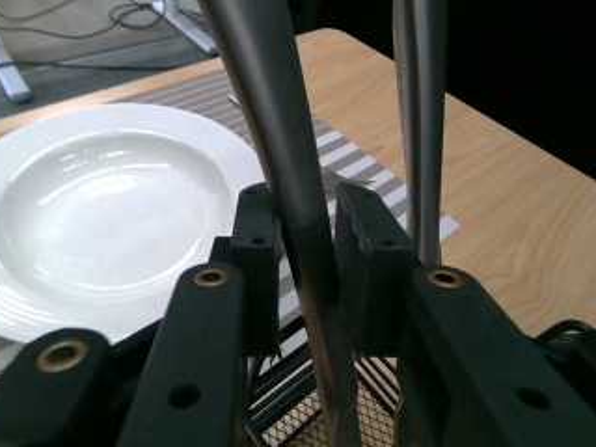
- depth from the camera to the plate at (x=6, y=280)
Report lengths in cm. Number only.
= 22.0
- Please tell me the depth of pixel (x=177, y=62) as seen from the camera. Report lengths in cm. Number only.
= 168.8
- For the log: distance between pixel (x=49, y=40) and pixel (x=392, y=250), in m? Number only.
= 2.074
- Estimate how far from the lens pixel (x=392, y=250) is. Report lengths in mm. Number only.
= 79
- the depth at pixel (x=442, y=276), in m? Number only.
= 0.076
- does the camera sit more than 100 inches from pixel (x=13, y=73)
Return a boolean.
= False
